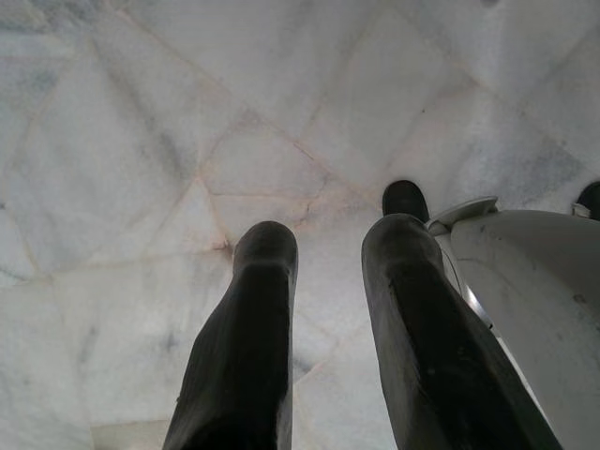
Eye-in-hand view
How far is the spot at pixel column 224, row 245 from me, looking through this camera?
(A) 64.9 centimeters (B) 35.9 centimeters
(A) 64.9 centimeters

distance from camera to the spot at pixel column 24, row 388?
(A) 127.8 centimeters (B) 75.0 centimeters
(B) 75.0 centimeters

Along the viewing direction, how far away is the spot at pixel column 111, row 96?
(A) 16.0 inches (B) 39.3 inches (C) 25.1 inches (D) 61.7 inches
(C) 25.1 inches

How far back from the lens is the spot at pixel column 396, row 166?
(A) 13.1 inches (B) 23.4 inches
(B) 23.4 inches

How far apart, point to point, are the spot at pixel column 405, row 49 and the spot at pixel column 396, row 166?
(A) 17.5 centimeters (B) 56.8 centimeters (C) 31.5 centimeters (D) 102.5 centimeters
(A) 17.5 centimeters

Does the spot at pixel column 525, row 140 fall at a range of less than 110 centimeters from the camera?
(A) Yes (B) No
(A) Yes

